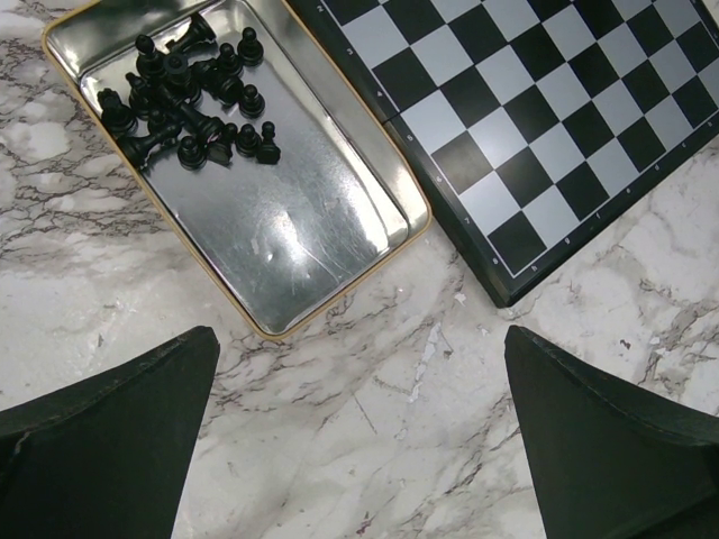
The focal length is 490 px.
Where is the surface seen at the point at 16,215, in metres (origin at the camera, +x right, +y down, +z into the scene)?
(-0.189, -0.030, 0.276)

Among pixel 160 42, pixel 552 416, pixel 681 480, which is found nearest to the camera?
pixel 681 480

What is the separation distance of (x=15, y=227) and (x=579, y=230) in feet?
1.124

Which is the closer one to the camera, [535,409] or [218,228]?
[535,409]

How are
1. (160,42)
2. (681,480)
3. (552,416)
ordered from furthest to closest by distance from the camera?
(160,42) → (552,416) → (681,480)

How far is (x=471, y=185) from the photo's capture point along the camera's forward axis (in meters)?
0.312

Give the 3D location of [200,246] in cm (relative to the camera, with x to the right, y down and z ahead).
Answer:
(-9.3, -1.3, 29.0)

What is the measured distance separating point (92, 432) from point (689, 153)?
1.343 ft

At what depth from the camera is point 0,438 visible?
0.223 ft

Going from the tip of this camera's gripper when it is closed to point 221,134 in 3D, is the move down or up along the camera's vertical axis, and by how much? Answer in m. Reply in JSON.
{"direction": "up", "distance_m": 0.100}

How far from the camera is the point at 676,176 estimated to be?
0.364 meters

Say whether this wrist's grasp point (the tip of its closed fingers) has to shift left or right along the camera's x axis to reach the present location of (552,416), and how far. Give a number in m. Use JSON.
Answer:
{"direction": "right", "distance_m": 0.043}

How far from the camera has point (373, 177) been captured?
1.029ft

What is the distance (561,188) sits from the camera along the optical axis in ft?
1.064

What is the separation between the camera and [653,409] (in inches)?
3.16

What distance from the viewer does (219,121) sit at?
0.946ft

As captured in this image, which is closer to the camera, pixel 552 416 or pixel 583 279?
pixel 552 416

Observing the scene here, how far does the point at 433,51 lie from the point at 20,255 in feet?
0.895

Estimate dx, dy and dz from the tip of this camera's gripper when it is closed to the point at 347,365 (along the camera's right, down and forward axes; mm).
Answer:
(-7, 39, 154)

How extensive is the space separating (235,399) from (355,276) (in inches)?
4.01

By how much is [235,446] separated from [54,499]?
8.72 inches

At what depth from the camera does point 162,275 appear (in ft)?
0.942

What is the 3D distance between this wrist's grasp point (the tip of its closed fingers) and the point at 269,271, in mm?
158

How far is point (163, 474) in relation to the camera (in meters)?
0.113

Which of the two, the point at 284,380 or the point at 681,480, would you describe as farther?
the point at 284,380

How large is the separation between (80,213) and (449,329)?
23.2 centimetres

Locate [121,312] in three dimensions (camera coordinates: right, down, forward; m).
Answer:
(-0.134, 0.025, 0.281)
